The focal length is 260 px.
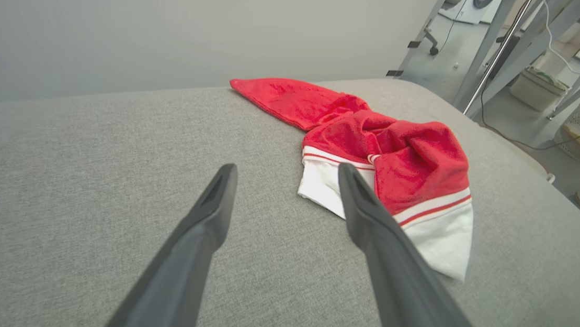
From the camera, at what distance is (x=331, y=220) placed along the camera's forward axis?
250mm

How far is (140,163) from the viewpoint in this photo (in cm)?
23.8

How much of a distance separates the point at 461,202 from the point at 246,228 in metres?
0.20

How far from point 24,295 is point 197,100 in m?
0.26

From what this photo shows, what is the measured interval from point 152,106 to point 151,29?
0.24 metres

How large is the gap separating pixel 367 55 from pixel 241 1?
380 mm

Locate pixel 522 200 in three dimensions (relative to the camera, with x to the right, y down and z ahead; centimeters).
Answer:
(32.9, 5.2, 36.7)

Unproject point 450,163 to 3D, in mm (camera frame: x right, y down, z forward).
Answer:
(140, 0, 229)

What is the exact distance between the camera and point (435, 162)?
0.23 m

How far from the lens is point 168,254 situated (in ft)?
0.21

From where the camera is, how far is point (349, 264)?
0.23m

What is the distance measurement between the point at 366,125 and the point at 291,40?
1.261ft

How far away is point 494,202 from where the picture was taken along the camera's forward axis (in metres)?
0.34

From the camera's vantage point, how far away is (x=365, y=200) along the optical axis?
0.281 feet

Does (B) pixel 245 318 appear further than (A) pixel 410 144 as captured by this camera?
No

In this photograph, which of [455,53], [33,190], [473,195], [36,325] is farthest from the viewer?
[455,53]

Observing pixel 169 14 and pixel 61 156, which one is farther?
pixel 169 14

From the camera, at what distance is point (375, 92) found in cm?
49.5

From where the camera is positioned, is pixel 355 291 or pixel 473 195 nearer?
pixel 355 291

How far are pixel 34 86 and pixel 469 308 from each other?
2.420ft

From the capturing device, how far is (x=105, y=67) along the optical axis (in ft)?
1.54

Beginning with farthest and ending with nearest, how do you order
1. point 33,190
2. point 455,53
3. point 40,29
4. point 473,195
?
1. point 455,53
2. point 40,29
3. point 473,195
4. point 33,190

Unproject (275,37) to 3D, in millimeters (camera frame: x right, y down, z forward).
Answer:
(-32, -282, 558)
